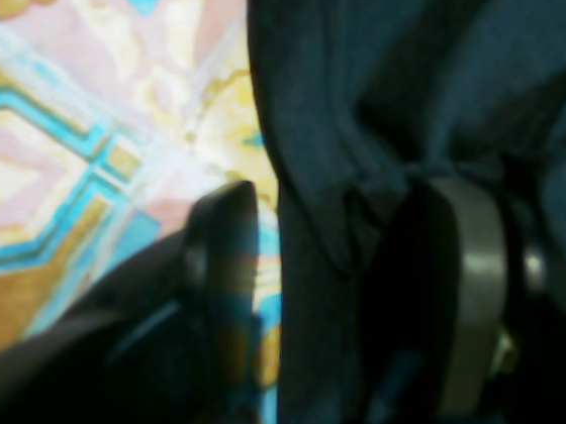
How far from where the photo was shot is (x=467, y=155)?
119 mm

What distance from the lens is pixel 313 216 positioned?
0.11m

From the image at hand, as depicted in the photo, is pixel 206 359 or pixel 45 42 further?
pixel 45 42

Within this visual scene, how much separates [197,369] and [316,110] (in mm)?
58

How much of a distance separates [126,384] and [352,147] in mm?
65

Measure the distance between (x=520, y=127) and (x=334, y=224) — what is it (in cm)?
4.9

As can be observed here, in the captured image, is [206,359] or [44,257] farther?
[44,257]

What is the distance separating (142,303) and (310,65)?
0.06m

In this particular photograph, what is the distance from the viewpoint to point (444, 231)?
0.285 ft

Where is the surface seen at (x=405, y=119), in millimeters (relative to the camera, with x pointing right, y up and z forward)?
(27, 20, 118)

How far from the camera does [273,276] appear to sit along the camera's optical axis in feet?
0.38

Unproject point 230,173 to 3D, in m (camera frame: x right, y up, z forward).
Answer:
(-0.011, 0.008, 0.125)

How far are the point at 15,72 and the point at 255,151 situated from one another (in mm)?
54

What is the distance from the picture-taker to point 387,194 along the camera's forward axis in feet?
0.37

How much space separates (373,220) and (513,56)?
0.05 m

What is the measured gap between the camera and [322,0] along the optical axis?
12.1 cm

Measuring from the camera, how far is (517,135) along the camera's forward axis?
120 millimetres

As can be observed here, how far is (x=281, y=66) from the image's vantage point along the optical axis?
12.1 cm

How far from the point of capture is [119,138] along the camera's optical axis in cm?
12.8

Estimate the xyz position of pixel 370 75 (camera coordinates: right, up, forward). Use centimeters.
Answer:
(1.9, 3.0, 12.0)

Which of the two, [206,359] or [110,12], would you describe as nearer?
[206,359]
